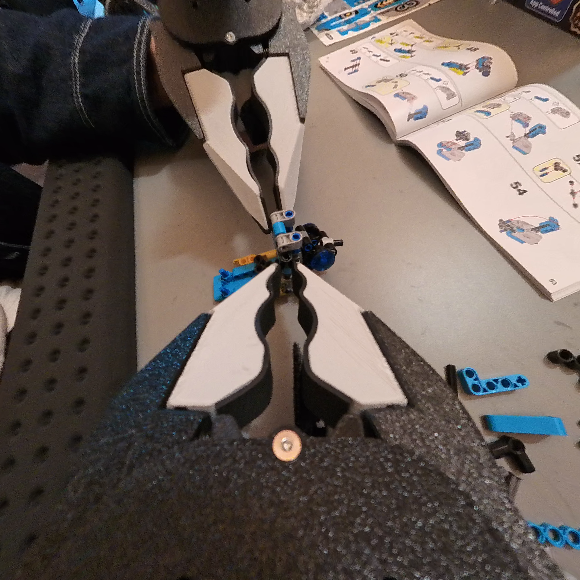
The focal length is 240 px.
### What is the Euclidean distance between pixel (347,412) and pixel (308,285) (cm)? Format: JSON
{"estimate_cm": 5.9}

### What is the Euclidean distance between pixel (524,421) and pixel (366,140) (cm)? Format: JSON
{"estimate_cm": 25.5}

### What is the Euclidean distance between pixel (556,222) and pixel (470,296) (cm)? Format: JSON
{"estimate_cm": 8.8}

### In this image, which is closer: pixel (308,285) or pixel (470,296)? Format: JSON
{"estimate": "pixel (308,285)"}

### Taking pixel (524,421) as the reference, how far behind it is pixel (556,222) in depth (cm)? Format: JSON
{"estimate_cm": 4.9}

### Which is nearer to us in this shot, pixel (347,412) or pixel (561,128)? Format: JSON
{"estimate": "pixel (347,412)"}

